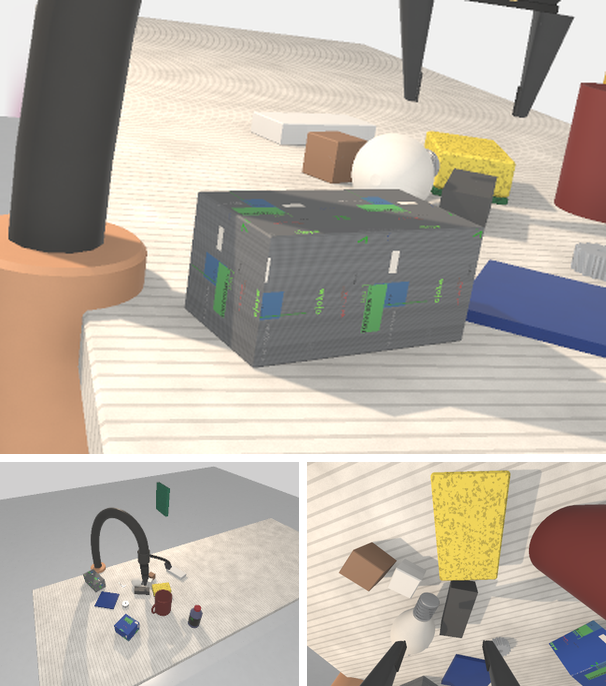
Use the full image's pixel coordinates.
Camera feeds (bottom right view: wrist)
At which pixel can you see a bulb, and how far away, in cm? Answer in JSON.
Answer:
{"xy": [416, 625], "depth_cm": 15.9}

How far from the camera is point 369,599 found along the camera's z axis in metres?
0.197

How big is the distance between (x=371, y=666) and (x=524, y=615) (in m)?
0.312

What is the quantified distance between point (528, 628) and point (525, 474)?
0.219 metres

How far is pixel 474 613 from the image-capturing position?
21.1cm

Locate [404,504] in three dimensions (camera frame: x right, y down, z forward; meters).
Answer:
(-0.056, -0.074, 0.142)

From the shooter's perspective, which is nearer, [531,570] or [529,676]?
[531,570]

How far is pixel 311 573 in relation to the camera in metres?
0.177

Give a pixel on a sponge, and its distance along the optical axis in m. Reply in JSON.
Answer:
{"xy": [469, 522], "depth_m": 0.117}

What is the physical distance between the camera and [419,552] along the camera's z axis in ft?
0.544

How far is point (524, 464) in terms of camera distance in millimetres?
128

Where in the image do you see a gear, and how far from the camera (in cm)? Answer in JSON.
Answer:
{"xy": [502, 646], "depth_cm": 22.4}

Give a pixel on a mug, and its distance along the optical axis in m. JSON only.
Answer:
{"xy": [574, 552], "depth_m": 0.102}

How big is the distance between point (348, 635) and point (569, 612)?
368 mm

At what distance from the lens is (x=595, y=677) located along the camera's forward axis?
0.199m

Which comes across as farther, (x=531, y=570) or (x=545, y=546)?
(x=531, y=570)

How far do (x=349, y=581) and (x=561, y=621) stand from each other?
33.0 centimetres

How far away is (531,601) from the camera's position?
202 millimetres

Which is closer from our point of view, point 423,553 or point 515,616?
point 423,553

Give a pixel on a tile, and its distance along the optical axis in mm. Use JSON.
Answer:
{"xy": [466, 672], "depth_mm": 273}

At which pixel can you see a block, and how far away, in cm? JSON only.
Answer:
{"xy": [458, 608], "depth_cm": 17.1}

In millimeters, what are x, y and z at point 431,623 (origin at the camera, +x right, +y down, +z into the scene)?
(-32, 64, 173)

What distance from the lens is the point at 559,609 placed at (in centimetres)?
20.9
